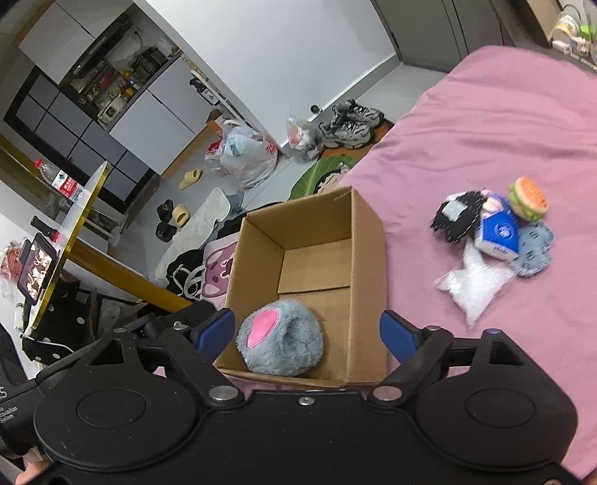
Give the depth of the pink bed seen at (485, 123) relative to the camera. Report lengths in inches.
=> 12.5
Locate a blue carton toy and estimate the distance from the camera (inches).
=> (498, 233), 9.1 inches
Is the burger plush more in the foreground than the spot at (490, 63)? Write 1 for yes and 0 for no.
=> 1
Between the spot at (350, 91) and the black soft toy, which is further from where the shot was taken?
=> spot at (350, 91)
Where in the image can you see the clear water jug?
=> No clear water jug in view.
